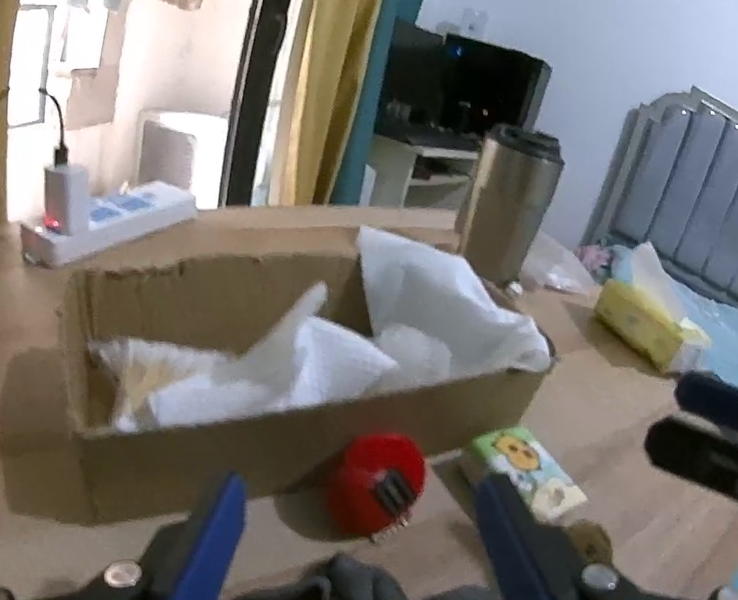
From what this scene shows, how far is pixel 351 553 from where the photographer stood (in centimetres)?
19.6

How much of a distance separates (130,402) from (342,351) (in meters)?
0.105

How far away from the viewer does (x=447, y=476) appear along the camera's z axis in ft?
0.835

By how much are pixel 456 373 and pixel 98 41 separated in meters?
2.574

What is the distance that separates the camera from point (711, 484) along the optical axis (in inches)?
4.66

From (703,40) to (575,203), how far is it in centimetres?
108.9

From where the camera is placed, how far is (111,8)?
1149mm

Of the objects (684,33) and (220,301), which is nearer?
(220,301)

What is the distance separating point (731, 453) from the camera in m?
0.115

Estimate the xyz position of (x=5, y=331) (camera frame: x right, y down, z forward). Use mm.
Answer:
(-254, 13, 265)

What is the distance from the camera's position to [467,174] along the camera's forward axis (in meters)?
1.679

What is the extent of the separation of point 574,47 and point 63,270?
7.234ft

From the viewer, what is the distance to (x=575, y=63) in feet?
6.050

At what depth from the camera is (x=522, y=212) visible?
0.464 m

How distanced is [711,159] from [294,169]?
6.108 ft

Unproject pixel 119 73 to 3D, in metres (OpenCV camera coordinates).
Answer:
(-1.284, -1.239, 2.079)

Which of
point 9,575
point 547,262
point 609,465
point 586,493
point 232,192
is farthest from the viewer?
point 232,192

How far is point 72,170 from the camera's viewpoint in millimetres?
334

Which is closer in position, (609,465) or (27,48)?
(609,465)

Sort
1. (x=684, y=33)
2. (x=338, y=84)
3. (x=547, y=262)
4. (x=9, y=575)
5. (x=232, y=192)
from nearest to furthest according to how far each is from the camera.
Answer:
(x=9, y=575), (x=547, y=262), (x=338, y=84), (x=232, y=192), (x=684, y=33)

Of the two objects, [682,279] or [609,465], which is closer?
[609,465]

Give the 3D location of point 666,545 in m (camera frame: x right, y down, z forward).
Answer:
(0.192, 0.148, 0.231)

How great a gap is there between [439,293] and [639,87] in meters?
2.132
